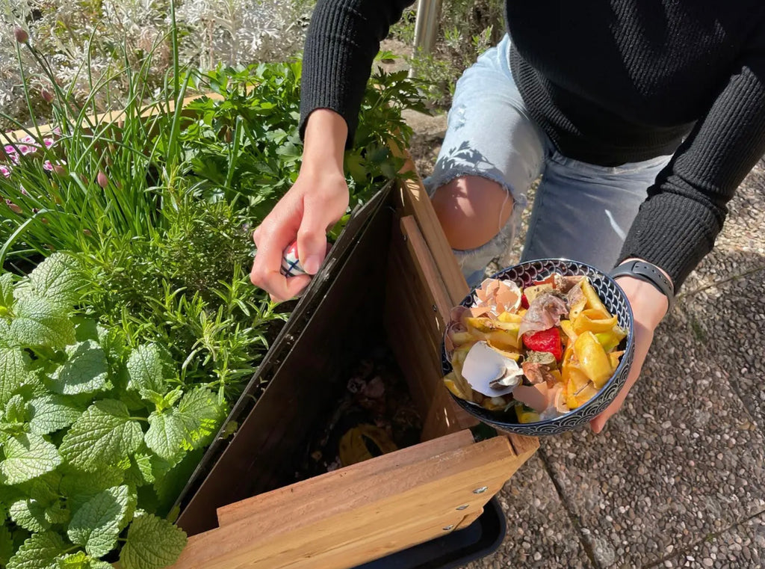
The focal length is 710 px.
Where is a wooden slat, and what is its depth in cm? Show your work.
Pixel: (341, 476)
Endpoints: (220, 517), (472, 435)
Size in the image = sqrt((472 - 220)**2 + (517 - 435)**2) = 265 px
Physical size ~ 22.2 cm
Distance = focal length * physical size / size in the image = 710 * 22.2 / 265 = 59.5 cm
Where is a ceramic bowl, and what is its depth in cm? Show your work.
Pixel: (612, 384)
Endpoints: (530, 435), (592, 266)
Size in the image = sqrt((592 - 530)**2 + (435 - 266)**2) = 180 px
Physical size ~ 14.9 cm
Distance = focal length * physical size / size in the image = 710 * 14.9 / 180 = 58.8 cm
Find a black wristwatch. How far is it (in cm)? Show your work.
Pixel: (647, 277)
Endpoints: (620, 264), (674, 291)
Size in the image = sqrt((674 - 620)**2 + (291 - 264)**2) = 60 px
Physical size ~ 5.9 cm
Distance = focal length * physical size / size in the image = 710 * 5.9 / 60 = 69.8 cm
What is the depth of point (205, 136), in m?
0.78
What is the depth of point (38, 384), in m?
0.58
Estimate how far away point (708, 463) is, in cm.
101.3
